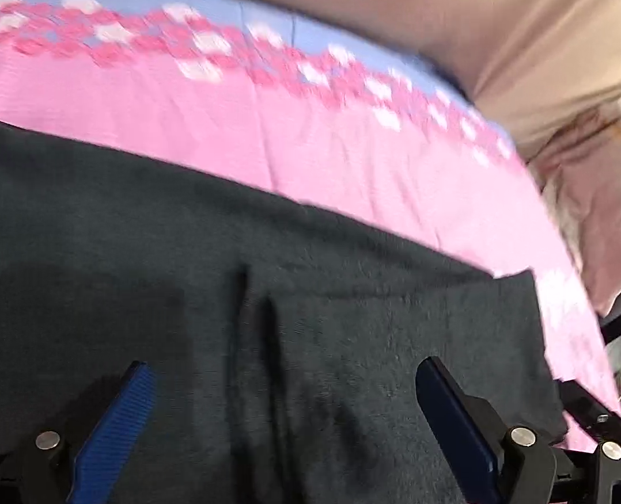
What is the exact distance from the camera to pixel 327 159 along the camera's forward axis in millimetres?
250

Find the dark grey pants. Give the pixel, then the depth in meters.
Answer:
(67, 274), 0.114 meters

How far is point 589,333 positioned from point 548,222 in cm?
19.6

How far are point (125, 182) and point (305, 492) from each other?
0.15m

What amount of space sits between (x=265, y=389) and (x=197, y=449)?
0.120ft

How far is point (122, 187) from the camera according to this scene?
145mm

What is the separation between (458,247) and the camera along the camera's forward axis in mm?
278

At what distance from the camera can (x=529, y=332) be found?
23.6 centimetres

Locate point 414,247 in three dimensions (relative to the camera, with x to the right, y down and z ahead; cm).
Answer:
(6.6, -0.3, 22.1)

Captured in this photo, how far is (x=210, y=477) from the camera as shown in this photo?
104mm

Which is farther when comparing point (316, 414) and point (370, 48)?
point (370, 48)

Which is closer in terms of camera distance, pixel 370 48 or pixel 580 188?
pixel 370 48

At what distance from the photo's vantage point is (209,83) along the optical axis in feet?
0.77

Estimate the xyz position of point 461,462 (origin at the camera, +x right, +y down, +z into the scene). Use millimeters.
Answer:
(38, 51, 71)

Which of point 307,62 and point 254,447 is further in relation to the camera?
point 307,62

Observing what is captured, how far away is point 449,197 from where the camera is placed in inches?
12.60

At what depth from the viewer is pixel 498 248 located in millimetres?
322

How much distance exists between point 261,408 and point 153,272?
0.229 feet
